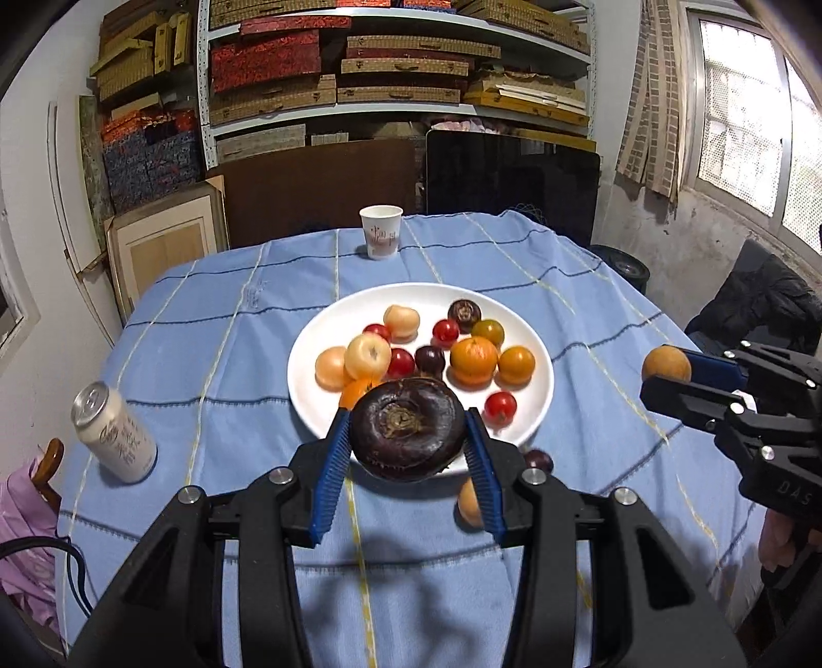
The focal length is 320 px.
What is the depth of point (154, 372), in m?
0.313
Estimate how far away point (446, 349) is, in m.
0.349
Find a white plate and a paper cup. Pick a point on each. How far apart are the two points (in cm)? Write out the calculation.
White plate: at (309, 370), depth ≈ 30.1 cm
Paper cup: at (380, 232), depth ≈ 50.3 cm
Offset across the image ≈ 21.5 cm
Depth offset = 50.3 - 30.1 = 20.2 cm
Straight-line distance = sqrt(offset across the image^2 + depth offset^2) = sqrt(21.5^2 + 20.2^2) = 29.5 cm
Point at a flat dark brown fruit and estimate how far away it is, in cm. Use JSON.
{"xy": [407, 429], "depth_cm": 10.3}
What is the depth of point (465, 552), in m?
0.190
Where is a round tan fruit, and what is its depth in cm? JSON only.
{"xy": [667, 363], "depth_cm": 10.9}
